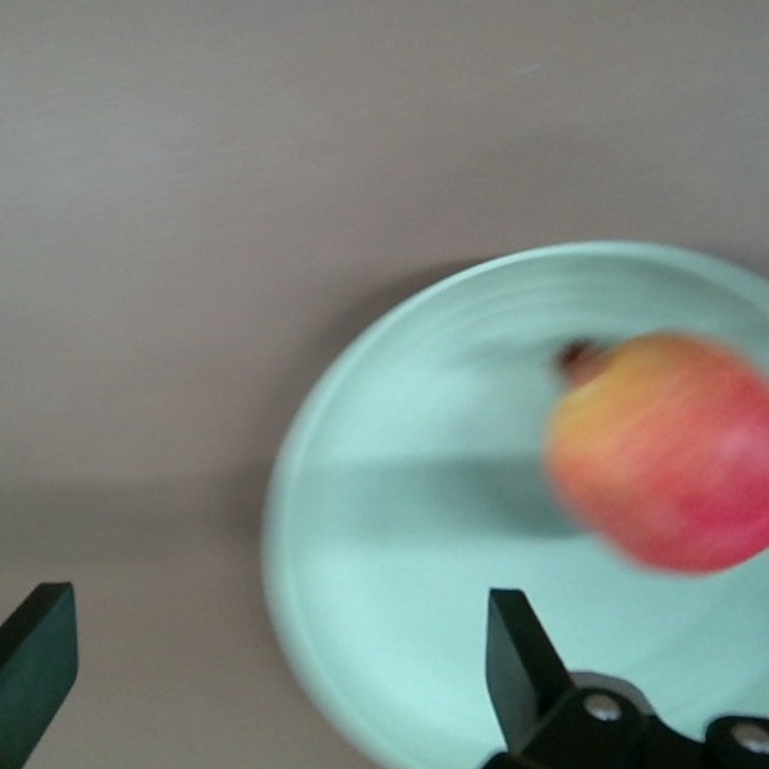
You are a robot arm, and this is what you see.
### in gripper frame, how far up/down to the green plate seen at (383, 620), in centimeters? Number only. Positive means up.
-6.3

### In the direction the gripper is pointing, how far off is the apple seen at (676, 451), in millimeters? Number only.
46

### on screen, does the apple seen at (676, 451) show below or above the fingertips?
above

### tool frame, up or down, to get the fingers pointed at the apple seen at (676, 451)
up

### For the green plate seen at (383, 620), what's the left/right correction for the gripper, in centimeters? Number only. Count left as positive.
-3.1

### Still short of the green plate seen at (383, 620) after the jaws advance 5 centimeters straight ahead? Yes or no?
yes

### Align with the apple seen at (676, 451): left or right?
right

